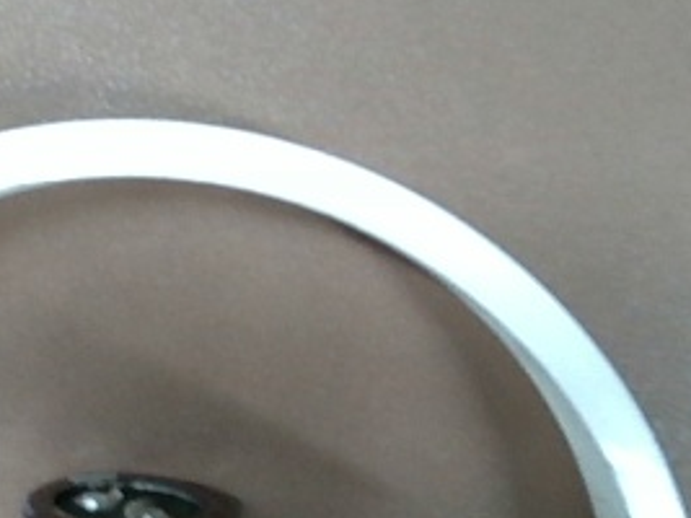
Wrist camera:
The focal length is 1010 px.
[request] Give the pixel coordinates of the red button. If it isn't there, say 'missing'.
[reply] missing
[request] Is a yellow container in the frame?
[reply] No
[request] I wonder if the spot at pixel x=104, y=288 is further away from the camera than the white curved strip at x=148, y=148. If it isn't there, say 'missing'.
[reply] Yes
